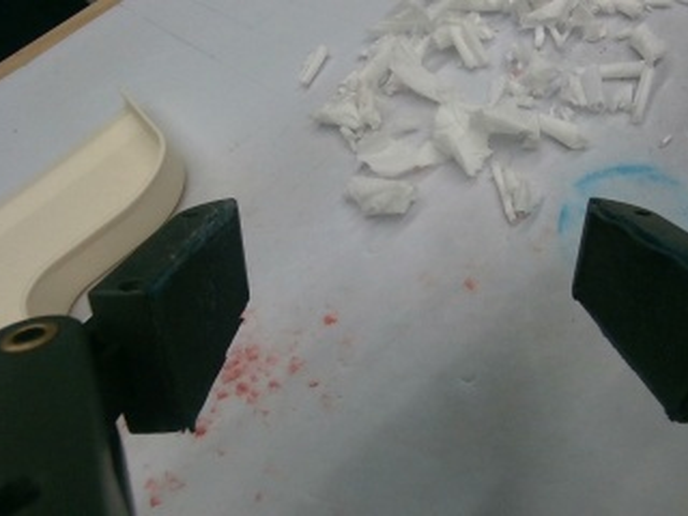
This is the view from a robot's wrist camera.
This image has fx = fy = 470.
Question: Work out how far pixel (678, 102) is from the camera's viewpoint. Tell me briefly.
Answer: 15.1 cm, roughly.

Question: Figure out the depth difference between pixel (388, 203) and the closer pixel (226, 474)
Tell me briefly.
Answer: Around 2.7 cm, I think.

Question: Distance from camera to pixel (123, 312): does it exceed 3 cm? (yes/no)
Answer: yes

Question: Report the depth value at pixel (330, 175). Tell me briefly.
Answer: Maybe 18.7 cm.

Question: Depth check: which is nearer the camera, pixel (439, 46) or pixel (99, 338)? Tell me briefly.
Answer: Looks like pixel (99, 338).

Question: Any idea how far pixel (226, 474) is from pixel (123, 312)? Tell me briefly.
Answer: I get 8.0 cm.

